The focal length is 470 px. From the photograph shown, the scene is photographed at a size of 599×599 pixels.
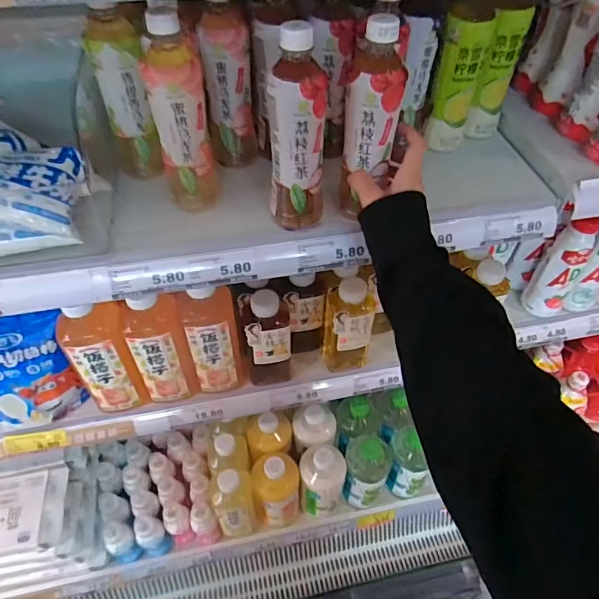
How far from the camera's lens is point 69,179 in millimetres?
526

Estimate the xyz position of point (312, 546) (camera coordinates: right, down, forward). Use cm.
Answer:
(2.9, 56.5, 107.1)

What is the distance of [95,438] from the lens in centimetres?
76.5

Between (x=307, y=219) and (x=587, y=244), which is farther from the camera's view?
(x=587, y=244)

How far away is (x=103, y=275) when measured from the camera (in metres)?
0.530

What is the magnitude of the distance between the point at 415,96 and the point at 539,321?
45.6 cm

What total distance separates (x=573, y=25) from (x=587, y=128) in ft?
0.447

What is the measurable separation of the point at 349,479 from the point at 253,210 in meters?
0.651

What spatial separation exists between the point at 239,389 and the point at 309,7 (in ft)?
1.814

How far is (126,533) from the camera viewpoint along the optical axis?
0.923 meters

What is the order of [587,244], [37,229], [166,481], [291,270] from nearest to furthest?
[37,229] → [291,270] → [587,244] → [166,481]

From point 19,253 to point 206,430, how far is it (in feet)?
2.043

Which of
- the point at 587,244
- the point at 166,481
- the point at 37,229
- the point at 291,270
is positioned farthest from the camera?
the point at 166,481

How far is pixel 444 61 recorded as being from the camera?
1.969 ft

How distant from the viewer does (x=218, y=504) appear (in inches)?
35.65

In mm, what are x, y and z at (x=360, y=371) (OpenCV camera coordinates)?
(108, 128, 832)

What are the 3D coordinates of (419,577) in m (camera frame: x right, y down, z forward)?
(0.264, 0.614, 1.031)

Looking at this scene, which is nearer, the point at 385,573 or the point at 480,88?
the point at 480,88

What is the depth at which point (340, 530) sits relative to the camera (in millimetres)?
1057

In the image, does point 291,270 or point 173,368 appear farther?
point 173,368

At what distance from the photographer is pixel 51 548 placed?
0.857m

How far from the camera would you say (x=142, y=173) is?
62.5 centimetres

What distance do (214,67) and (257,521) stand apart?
88.0cm
